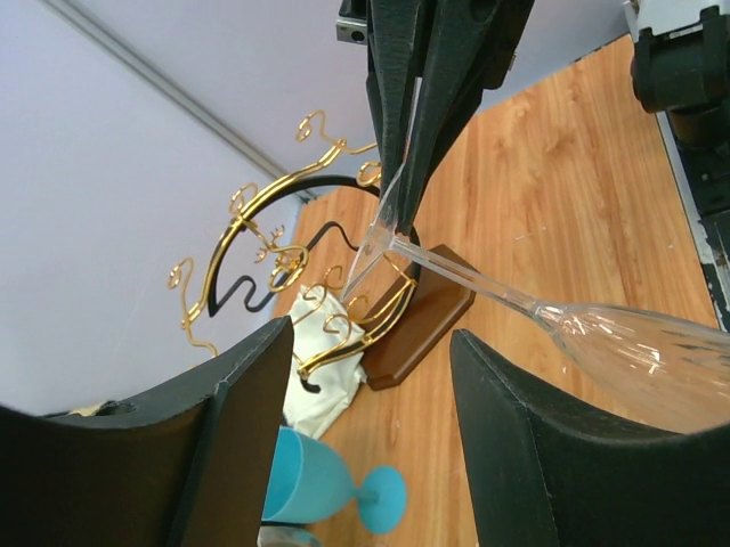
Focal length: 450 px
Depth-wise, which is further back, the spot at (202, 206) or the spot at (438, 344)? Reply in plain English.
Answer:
The spot at (202, 206) is more distant.
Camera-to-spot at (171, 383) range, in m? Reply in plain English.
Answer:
0.090 m from the camera.
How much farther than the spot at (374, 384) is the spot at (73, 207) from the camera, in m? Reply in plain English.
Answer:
Roughly 0.093 m.
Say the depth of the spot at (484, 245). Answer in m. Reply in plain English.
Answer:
It's 0.614 m away.
